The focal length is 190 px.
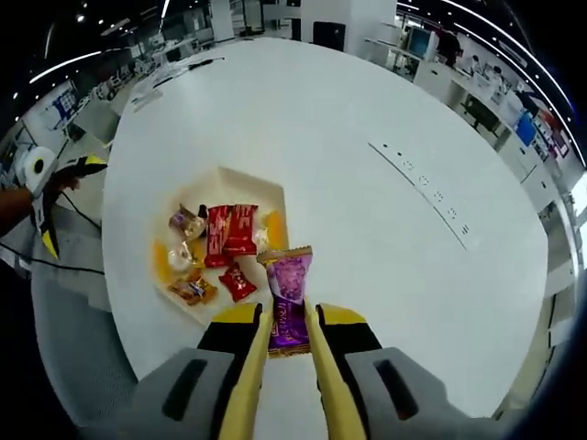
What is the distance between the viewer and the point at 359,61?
0.664 metres

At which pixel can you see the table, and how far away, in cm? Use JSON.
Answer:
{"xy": [367, 119], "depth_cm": 39.0}

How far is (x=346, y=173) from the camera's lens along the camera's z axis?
30.7cm

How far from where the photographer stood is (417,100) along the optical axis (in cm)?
48.3

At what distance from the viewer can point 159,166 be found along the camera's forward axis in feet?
1.095

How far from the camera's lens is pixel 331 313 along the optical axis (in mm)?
90

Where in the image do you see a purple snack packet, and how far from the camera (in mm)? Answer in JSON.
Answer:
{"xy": [290, 298], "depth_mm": 123}

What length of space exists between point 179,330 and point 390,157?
45.3 centimetres

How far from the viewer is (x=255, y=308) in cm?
9.6

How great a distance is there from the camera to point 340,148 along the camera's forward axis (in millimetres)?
335

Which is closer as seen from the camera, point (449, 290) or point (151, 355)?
point (151, 355)

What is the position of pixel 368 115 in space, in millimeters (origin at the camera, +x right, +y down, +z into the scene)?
(191, -261, 400)

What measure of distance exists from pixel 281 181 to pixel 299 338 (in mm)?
237

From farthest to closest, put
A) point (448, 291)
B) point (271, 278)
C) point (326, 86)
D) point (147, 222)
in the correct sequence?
point (326, 86), point (147, 222), point (448, 291), point (271, 278)

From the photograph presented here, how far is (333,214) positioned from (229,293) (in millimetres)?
174

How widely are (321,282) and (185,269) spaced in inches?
6.86

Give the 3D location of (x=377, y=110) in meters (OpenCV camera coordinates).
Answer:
(0.229, -0.292, 0.415)

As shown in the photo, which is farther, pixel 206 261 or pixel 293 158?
pixel 293 158

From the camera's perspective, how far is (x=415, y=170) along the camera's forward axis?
0.314 meters

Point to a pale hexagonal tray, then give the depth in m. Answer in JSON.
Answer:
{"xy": [237, 180], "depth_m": 0.276}

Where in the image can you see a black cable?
[57, 266]
